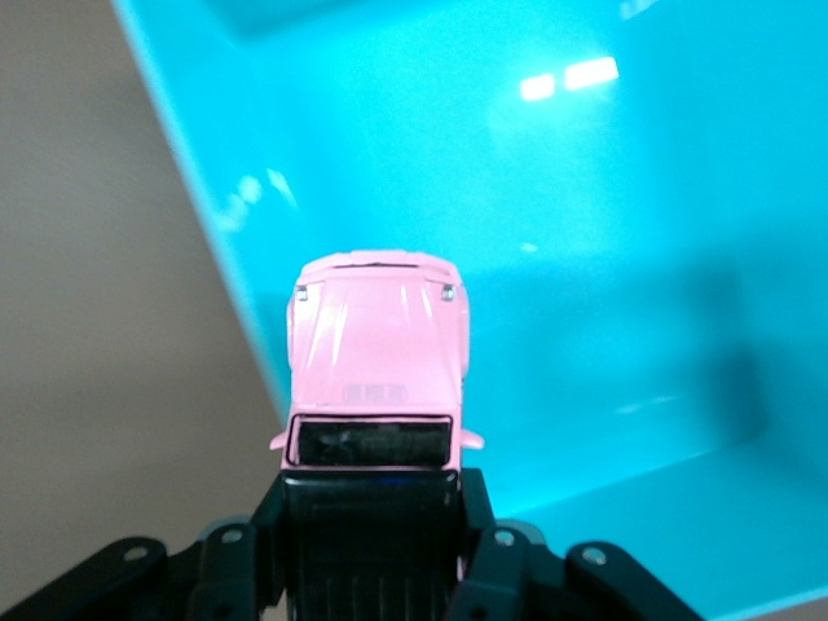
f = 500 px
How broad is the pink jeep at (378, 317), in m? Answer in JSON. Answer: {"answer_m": 0.052}
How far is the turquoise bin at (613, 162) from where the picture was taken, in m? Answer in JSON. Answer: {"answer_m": 0.271}
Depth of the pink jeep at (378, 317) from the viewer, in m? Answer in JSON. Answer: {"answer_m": 0.145}
